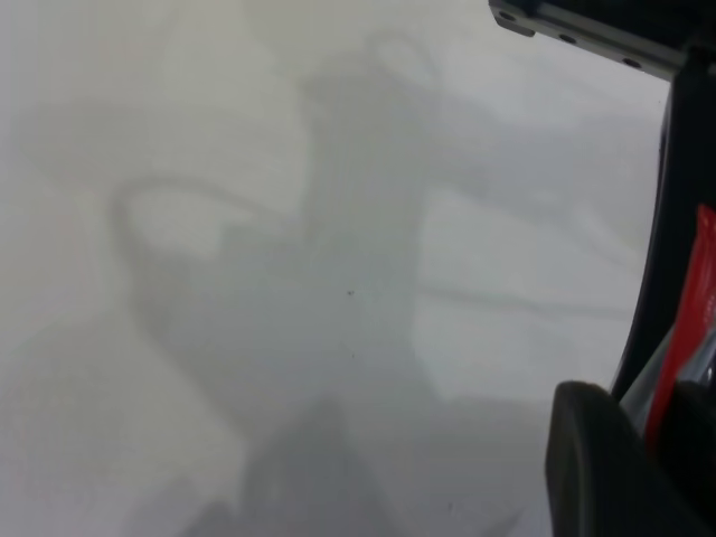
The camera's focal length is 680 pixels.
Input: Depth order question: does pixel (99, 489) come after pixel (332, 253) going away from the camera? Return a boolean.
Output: false
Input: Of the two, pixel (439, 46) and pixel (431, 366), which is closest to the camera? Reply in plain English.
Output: In the comparison between pixel (439, 46) and pixel (431, 366), the closer to the camera is pixel (431, 366).
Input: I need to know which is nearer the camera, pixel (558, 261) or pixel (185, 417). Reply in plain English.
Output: Pixel (558, 261) and pixel (185, 417) differ in depth, and the closer of them is pixel (185, 417).
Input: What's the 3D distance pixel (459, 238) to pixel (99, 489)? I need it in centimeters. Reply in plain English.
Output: The distance of pixel (459, 238) from pixel (99, 489) is about 18.5 centimeters.
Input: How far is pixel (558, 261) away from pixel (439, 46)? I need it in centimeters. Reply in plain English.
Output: The distance separating pixel (558, 261) and pixel (439, 46) is roughly 13.2 centimeters.
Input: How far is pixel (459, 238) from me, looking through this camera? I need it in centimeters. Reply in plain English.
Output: From the viewpoint of this photo, pixel (459, 238) is 32.3 centimeters away.
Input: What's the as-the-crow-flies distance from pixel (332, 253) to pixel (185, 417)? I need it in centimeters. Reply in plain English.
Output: Between pixel (332, 253) and pixel (185, 417), the distance is 9.1 centimeters.
